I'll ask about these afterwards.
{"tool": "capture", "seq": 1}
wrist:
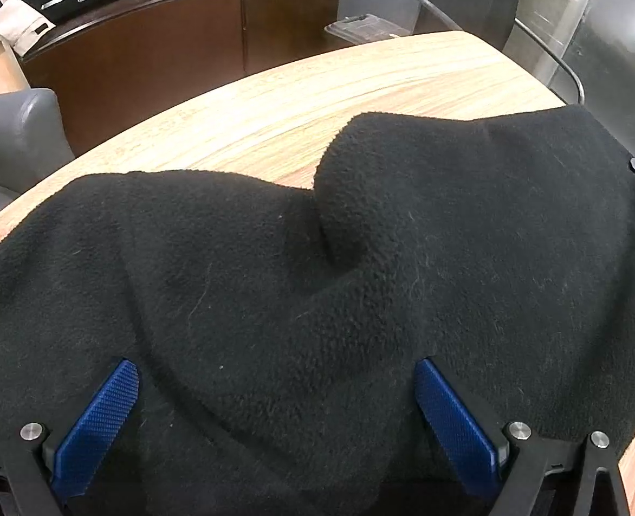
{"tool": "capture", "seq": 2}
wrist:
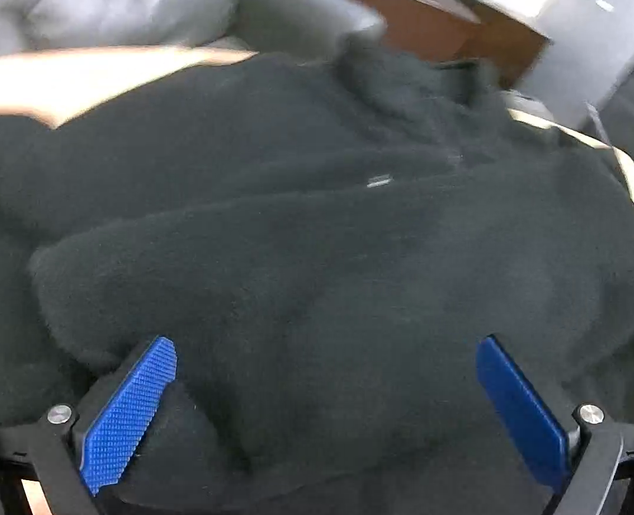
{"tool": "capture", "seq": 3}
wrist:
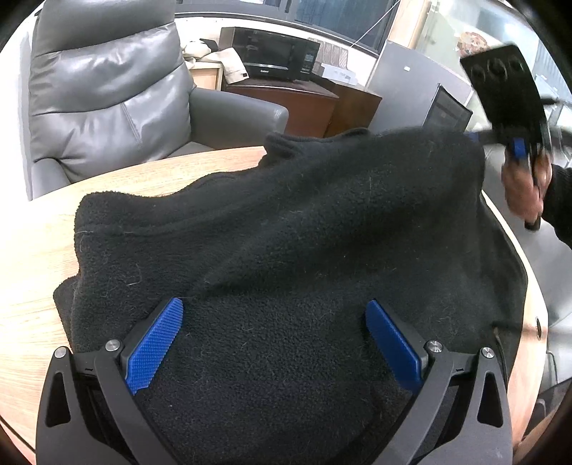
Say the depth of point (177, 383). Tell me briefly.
The camera is 97 mm from point (177, 383).
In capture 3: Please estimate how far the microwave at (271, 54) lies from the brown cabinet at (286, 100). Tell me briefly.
I get 282 mm.
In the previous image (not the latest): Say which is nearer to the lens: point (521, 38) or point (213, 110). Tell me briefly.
The closer one is point (213, 110).
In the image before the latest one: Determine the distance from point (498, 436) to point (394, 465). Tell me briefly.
That's roughly 67 mm.
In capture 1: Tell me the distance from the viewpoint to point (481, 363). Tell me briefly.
129 mm from the camera.
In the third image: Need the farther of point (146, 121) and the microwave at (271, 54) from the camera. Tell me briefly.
It's the microwave at (271, 54).
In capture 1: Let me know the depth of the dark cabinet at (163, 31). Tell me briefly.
It's roughly 733 mm from the lens.
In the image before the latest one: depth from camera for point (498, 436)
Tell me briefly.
I'd estimate 174 mm.
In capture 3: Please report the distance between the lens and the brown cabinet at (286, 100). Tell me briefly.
Around 1003 mm.
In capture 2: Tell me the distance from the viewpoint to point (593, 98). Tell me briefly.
Around 1238 mm.
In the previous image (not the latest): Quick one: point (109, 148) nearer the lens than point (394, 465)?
Nope.
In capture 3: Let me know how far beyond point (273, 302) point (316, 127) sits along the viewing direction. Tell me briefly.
Roughly 1077 mm.
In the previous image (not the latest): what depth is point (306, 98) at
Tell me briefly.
About 261 mm.
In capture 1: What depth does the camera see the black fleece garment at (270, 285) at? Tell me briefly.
130 mm, roughly.
